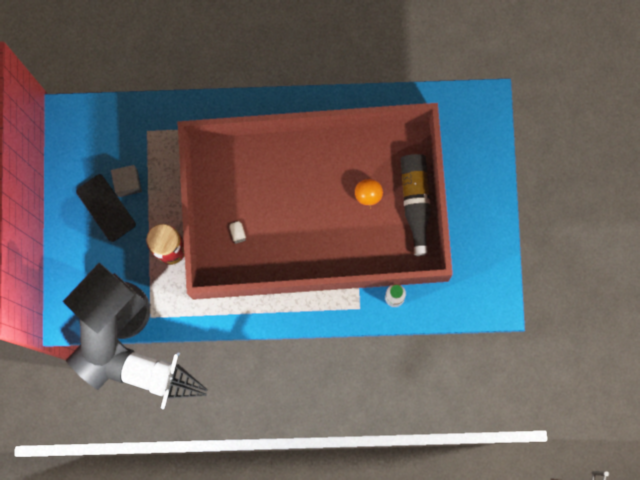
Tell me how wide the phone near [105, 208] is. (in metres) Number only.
0.07
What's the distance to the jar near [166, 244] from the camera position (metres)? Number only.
2.91
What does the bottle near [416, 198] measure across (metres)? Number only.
0.06
